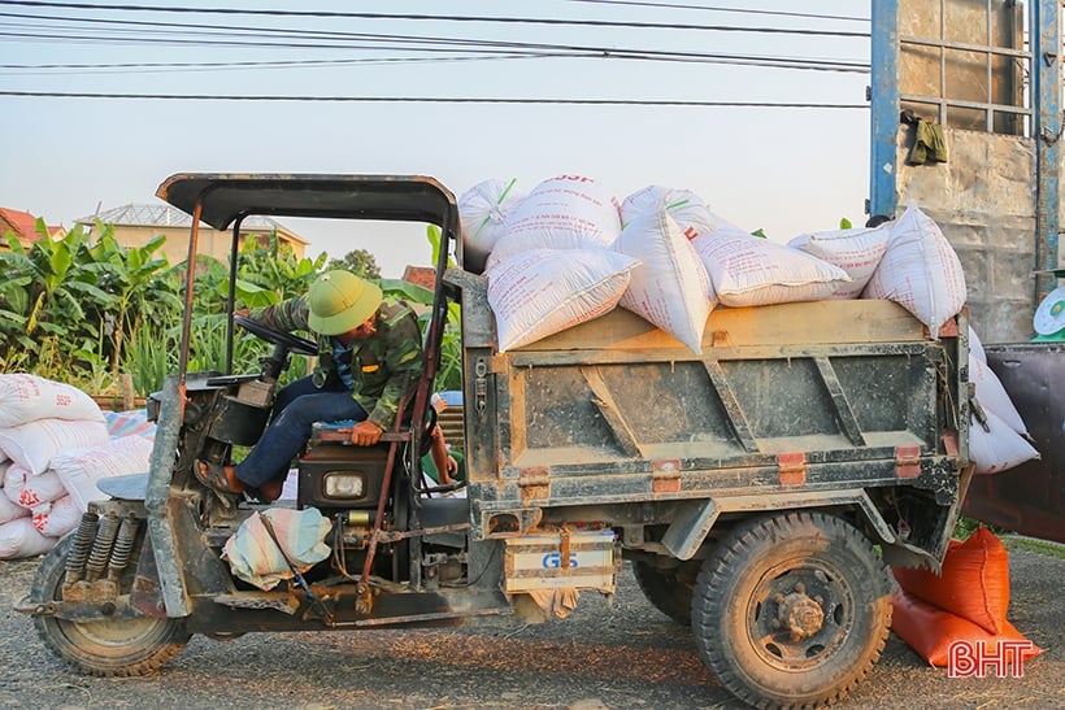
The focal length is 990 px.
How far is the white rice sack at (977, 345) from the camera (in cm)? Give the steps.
Edges: (969, 327), (986, 363)
True size ≈ 20.7 cm
Apparent size = √((986 - 969)² + (363 - 327)²) = 40 px
Depth = focal length · true size / apparent size = 990 · 20.7 / 40 = 512.3 cm
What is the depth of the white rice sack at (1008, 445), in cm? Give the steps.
Edges: (969, 453), (1039, 453)
True size ≈ 32.9 cm
Apparent size = 1039 - 969 = 70 px
Depth = focal length · true size / apparent size = 990 · 32.9 / 70 = 465.3 cm
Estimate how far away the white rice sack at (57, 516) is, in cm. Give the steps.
Edges: (38, 532), (76, 507)
True size ≈ 31.0 cm
Apparent size = √((76 - 38)² + (532 - 507)²) = 45 px
Depth = focal length · true size / apparent size = 990 · 31.0 / 45 = 682.0 cm
